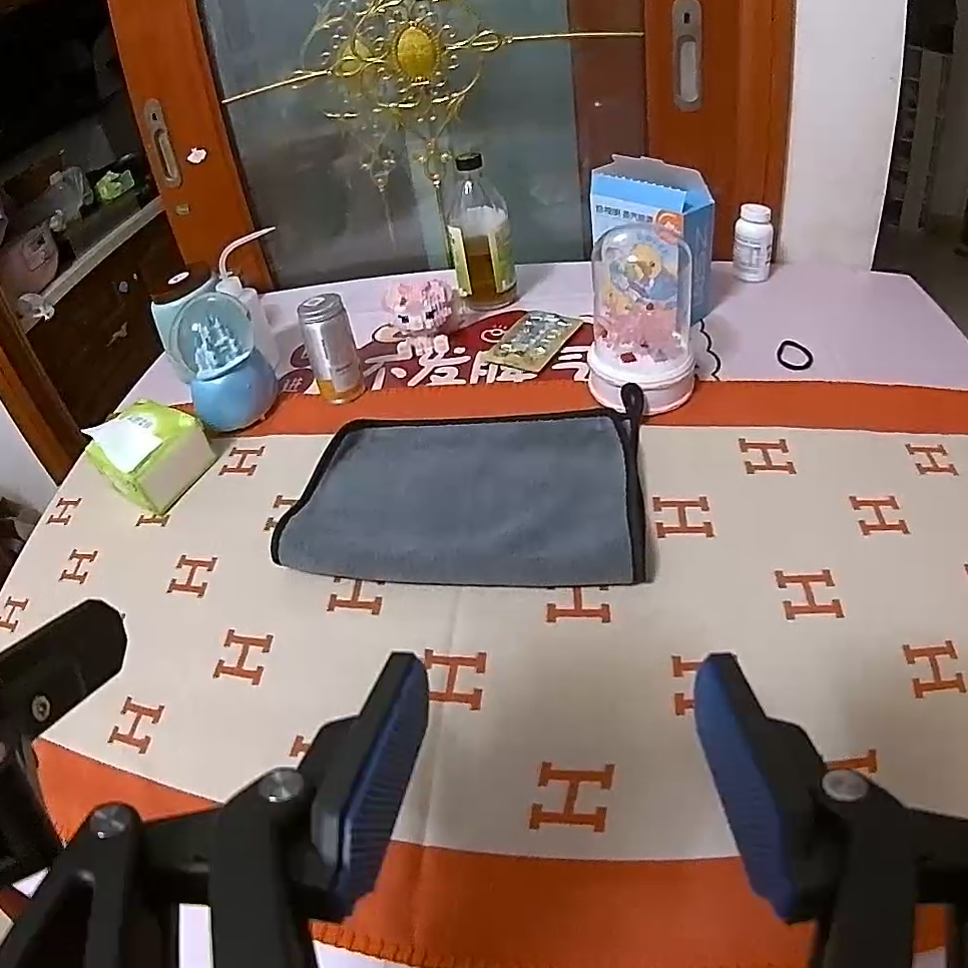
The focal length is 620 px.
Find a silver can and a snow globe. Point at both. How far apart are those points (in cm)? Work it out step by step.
Silver can: at (327, 330), depth ≈ 57.3 cm
Snow globe: at (638, 262), depth ≈ 49.0 cm
Offset across the image ≈ 30.4 cm
Depth offset = 57.3 - 49.0 = 8.3 cm
Distance = √(offset across the image² + depth offset²) = √(30.4² + 8.3²) = 31.5 cm
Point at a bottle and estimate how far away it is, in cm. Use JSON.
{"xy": [477, 216], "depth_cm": 66.0}
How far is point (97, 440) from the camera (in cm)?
51.2
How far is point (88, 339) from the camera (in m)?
1.27
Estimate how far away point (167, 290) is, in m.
0.62
